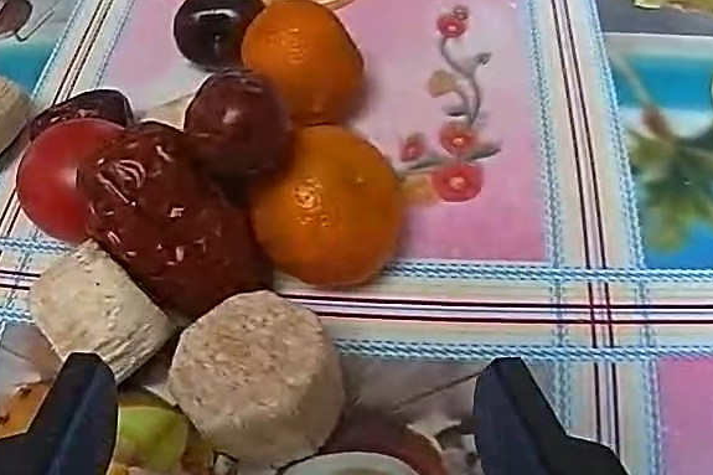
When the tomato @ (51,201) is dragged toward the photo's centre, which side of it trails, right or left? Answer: Left
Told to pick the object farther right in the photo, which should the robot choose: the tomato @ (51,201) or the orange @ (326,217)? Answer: The orange
